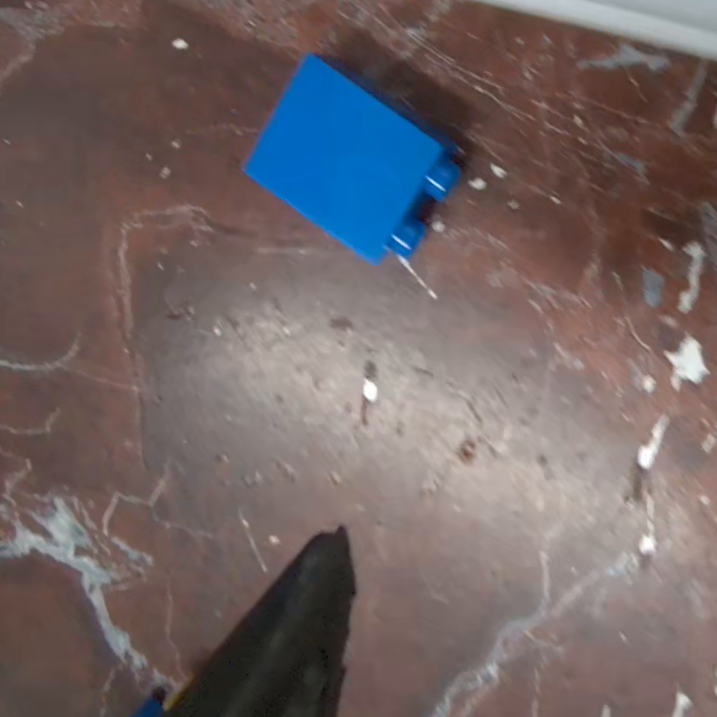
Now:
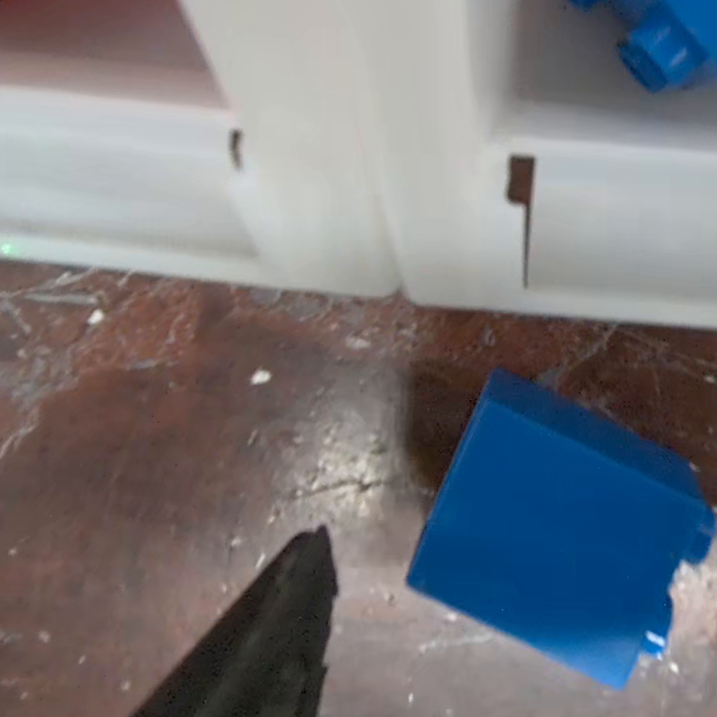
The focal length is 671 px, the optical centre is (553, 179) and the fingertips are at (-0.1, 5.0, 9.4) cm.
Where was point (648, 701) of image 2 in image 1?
[414, 311]
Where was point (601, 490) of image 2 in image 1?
[376, 126]
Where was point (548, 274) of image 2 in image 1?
out of view
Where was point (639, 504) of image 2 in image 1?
[397, 143]
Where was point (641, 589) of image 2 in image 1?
[391, 202]
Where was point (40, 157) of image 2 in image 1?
out of view
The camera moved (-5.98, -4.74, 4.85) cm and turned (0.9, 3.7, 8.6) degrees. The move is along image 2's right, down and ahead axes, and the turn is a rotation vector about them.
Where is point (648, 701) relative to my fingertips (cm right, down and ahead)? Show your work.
In image 1: (414, 311)
Lens distortion: small
Without the rotation = (414, 311) rotated by (-0.9, -3.7, -8.6) degrees = (390, 347)
Parallax in y = 347 - 701 = -354 px
Pixels from centre = 347 - 179 = 168 px
Depth = (focal length * move down - pixels from centre * move ahead) / parallax = (671 * (-4.74) - 168 * 4.85) / (-354) = (-3180.54 - 814.8) / (-354) = -3995.34 / (-354) = 11.3 cm
Right of the camera ~ 1.6 cm
Down from the camera ~ 8.2 cm
Offset = (right, down, depth) - fingertips = (1.6, 8.2, 11.3) - (-0.1, 5.0, 9.4) = (1.7, 3.2, 1.9) cm
Between the fingers? no
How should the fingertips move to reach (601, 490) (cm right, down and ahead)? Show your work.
In image 1: (376, 126)
Lens distortion: small
Without the rotation = (376, 126) rotated by (-0.9, -3.7, -8.6) degrees = (324, 166)
Parallax in y = 166 - 490 = -324 px
Pixels from centre = 166 - 179 = -13 px
Depth = (focal length * move down - pixels from centre * move ahead) / parallax = (671 * (-4.74) - (-13) * 4.85) / (-324) = (-3180.54 - (-63.05)) / (-324) = -3117.49 / (-324) = 9.6 cm
Right of the camera ~ 0.7 cm
Down from the camera ~ 4.2 cm
Offset = (right, down, depth) - fingertips = (0.7, 4.2, 9.6) - (-0.1, 5.0, 9.4) = (0.8, -0.8, 0.2) cm
Between the fingers? maybe
